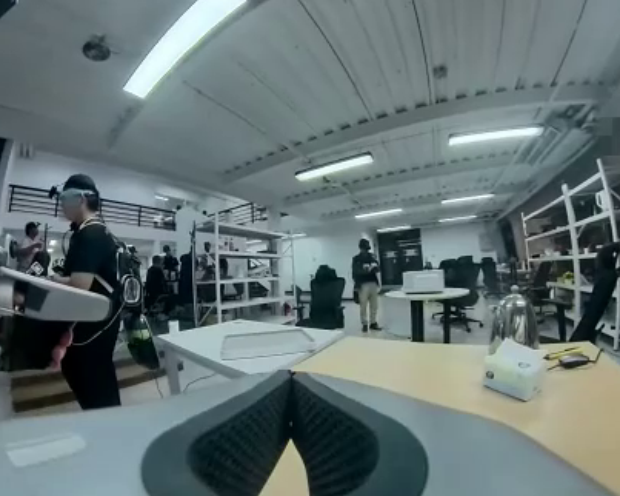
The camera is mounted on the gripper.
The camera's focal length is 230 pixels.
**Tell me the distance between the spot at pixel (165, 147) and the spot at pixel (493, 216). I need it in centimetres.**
Best guess: 670.6 cm.

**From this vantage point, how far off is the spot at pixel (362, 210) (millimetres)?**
Approximately 5664 mm.

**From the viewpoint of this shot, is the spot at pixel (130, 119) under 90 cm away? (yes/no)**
no

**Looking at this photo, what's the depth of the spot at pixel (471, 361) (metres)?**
About 0.620 m from the camera.

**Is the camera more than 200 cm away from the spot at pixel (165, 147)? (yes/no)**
yes

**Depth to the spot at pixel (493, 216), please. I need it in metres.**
Estimated at 4.830 m.

